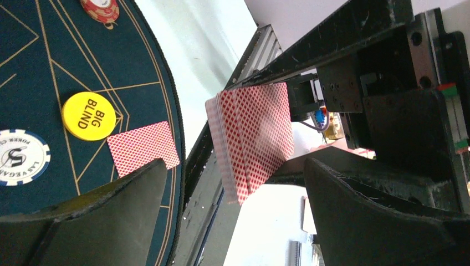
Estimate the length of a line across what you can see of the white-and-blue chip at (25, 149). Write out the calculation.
Real size ≈ 3.9 cm
Endpoints: (25, 130), (25, 183)
Size in the image = 183 − 130 = 53 px
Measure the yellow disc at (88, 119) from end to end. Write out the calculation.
Real size ≈ 5.0 cm
Endpoints: (88, 92), (88, 140)
Size in the image = 140 − 92 = 48 px
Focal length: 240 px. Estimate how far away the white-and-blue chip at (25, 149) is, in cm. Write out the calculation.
Depth = focal length × real size ÷ size in the image = 240 × 3.9 ÷ 53 = 17.7 cm
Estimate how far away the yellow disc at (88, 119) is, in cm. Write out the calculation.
Depth = focal length × real size ÷ size in the image = 240 × 5.0 ÷ 48 = 25.0 cm
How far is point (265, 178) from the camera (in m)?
0.158
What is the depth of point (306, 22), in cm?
66.1
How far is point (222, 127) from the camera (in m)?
0.124
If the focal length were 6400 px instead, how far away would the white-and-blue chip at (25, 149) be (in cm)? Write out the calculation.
Depth = focal length × real size ÷ size in the image = 6400 × 3.9 ÷ 53 = 470.9 cm
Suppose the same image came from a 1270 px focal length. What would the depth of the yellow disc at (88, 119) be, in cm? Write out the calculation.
Depth = focal length × real size ÷ size in the image = 1270 × 5.0 ÷ 48 = 132.3 cm
